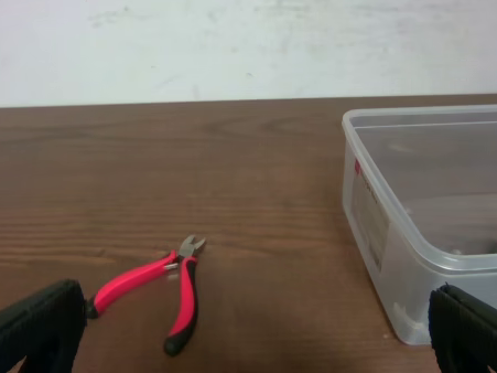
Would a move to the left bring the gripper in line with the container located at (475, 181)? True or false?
False
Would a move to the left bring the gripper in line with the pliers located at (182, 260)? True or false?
True
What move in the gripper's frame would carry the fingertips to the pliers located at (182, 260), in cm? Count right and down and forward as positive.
-6.6, 12.9, 17.2
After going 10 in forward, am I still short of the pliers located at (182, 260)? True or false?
False
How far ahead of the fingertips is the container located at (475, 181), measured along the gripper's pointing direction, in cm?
27.7
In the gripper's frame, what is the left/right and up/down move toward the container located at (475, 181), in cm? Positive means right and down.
23.7, 10.6
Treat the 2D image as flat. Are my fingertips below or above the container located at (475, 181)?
Below
